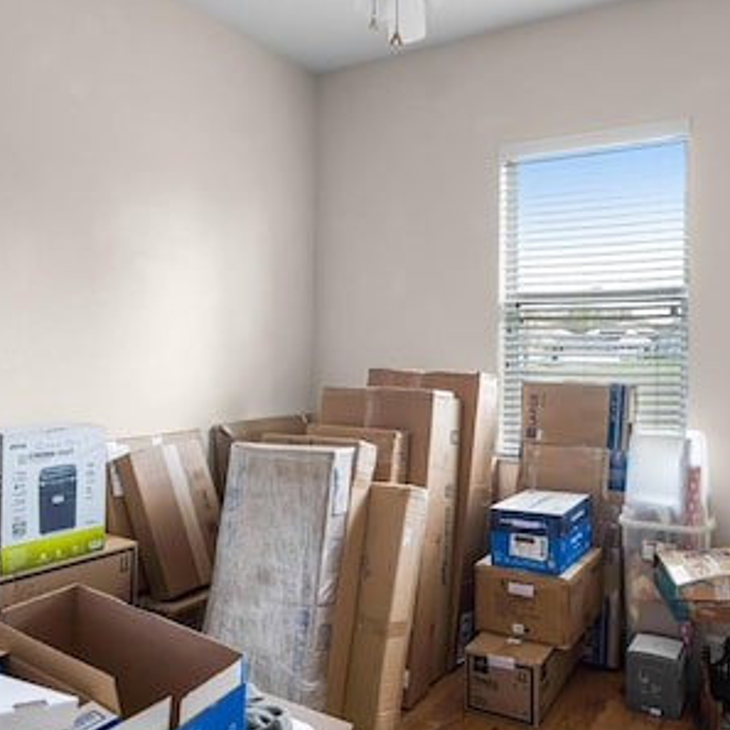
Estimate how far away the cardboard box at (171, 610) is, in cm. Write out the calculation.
Opposite edges: (137, 595), (206, 610)
Real size ≈ 28.4 cm
Size in the image = √((206 - 137)² + (610 - 595)²) = 71 px
Focal length ≈ 710 px
Depth = focal length × real size / size in the image = 710 × 28.4 / 71 = 284.0 cm
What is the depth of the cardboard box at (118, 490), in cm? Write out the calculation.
Opposite edges: (119, 439), (120, 536)
Real size ≈ 39.5 cm
Size in the image = √((120 - 119)² + (536 - 439)²) = 97 px
Depth = focal length × real size / size in the image = 710 × 39.5 / 97 = 289.1 cm
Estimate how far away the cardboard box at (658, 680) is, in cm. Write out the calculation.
Opposite edges: (655, 634), (655, 716)
Real size ≈ 31.6 cm
Size in the image = 716 - 634 = 82 px
Depth = focal length × real size / size in the image = 710 × 31.6 / 82 = 273.6 cm
